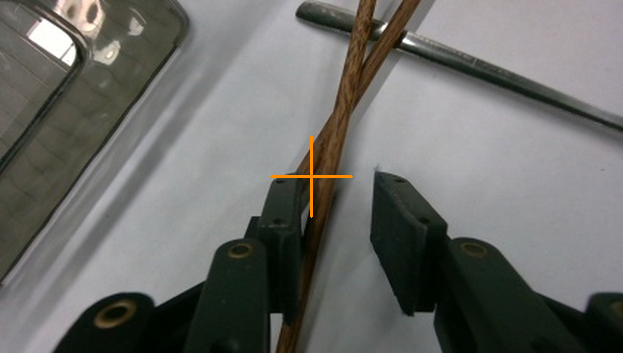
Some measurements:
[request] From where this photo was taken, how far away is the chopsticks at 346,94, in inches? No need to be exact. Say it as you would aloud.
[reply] Five inches
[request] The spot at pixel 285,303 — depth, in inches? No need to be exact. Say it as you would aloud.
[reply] Three inches
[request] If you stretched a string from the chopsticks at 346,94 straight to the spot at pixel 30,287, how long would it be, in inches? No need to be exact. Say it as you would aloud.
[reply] Six inches
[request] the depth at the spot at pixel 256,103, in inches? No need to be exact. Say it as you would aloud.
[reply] Five inches
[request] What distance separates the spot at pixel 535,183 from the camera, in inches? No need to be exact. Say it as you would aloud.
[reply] Four inches
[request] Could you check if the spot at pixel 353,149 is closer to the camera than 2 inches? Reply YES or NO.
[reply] NO
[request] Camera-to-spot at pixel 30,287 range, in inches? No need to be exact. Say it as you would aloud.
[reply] Five inches
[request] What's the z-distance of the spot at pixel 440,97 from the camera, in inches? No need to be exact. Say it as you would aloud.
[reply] Five inches
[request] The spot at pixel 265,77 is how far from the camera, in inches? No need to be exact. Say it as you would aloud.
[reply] Five inches
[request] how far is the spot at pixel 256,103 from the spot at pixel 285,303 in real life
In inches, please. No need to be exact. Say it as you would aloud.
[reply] Three inches
